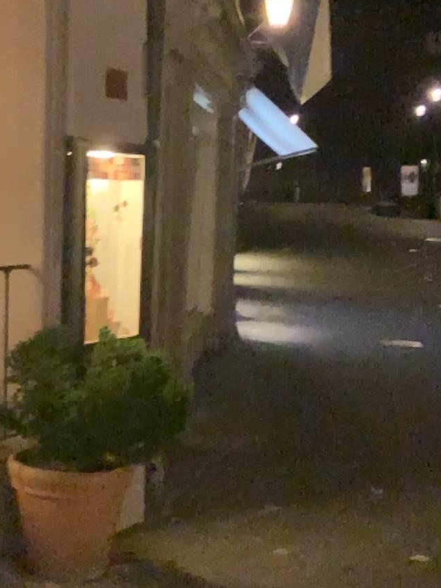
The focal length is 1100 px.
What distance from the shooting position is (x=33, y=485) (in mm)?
4644

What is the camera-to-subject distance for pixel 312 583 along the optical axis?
15.8 ft

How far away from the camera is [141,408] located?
4654mm

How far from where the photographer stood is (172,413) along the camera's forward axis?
188 inches

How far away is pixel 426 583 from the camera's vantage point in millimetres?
4874
